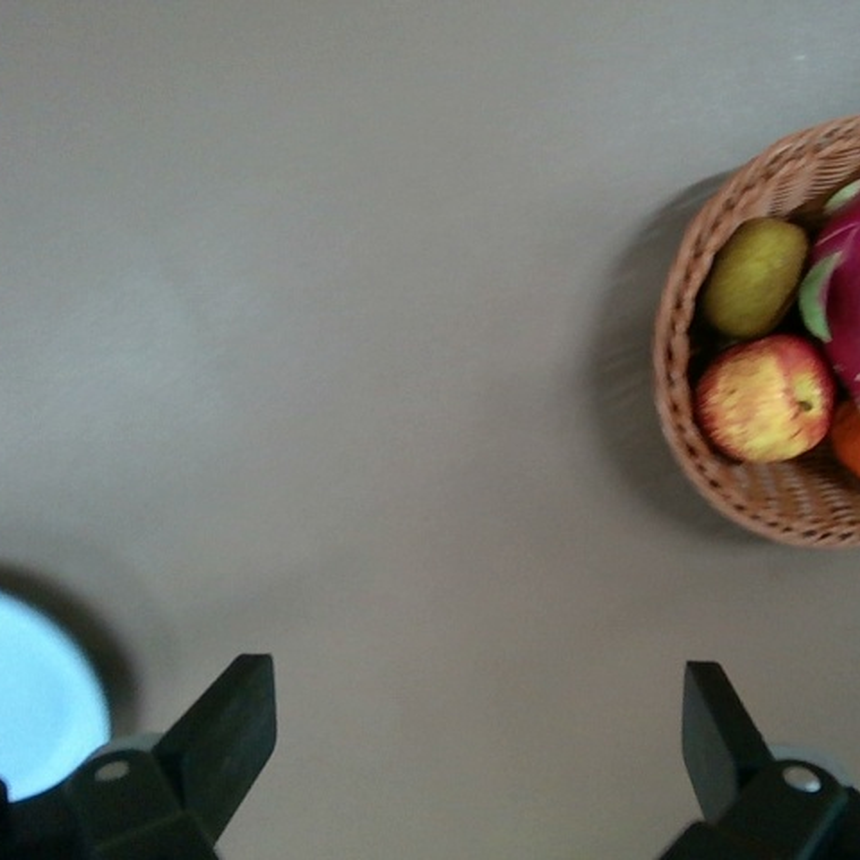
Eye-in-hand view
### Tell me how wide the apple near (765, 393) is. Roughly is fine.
About 8 cm

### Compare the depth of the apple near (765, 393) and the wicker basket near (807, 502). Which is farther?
The wicker basket

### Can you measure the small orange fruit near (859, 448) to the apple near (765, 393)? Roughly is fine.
About 9 cm

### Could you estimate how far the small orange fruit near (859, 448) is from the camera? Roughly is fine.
About 41 cm

